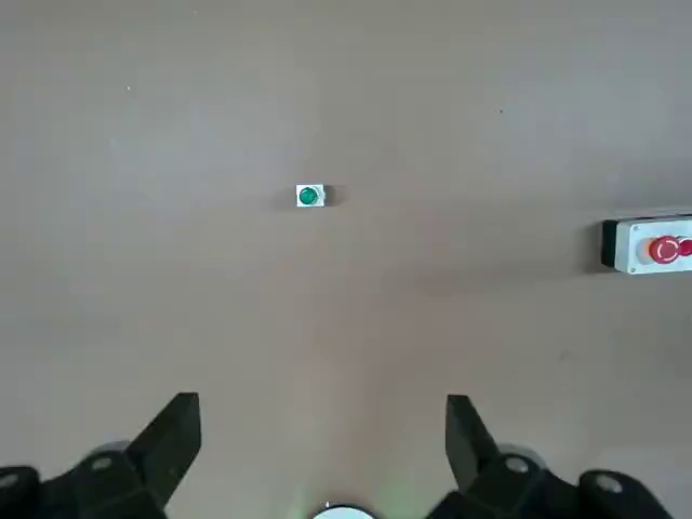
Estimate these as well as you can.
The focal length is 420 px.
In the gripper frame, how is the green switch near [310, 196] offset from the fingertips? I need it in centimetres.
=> 4.9 cm left, 9.1 cm up and 42.7 cm forward
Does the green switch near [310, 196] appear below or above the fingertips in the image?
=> above
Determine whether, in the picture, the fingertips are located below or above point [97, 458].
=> above
